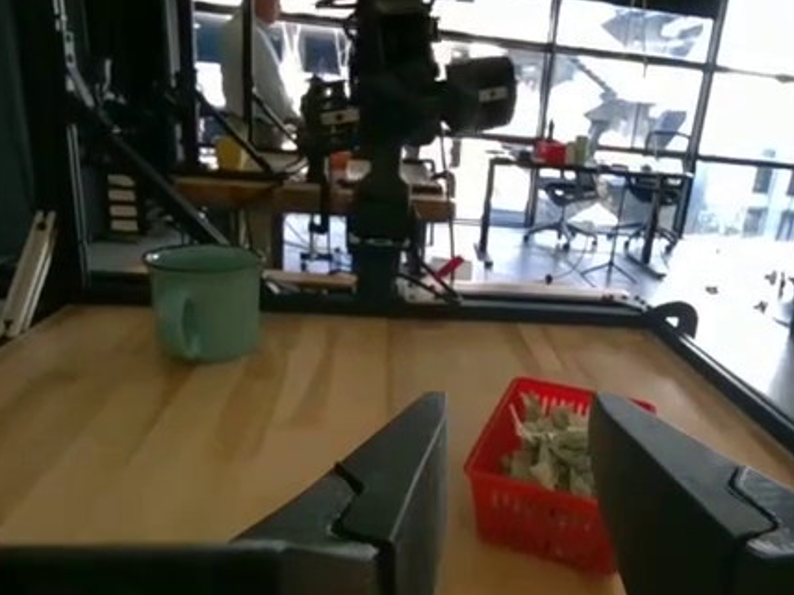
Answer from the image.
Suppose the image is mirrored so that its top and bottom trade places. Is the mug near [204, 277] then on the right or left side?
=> left
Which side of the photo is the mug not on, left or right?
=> right
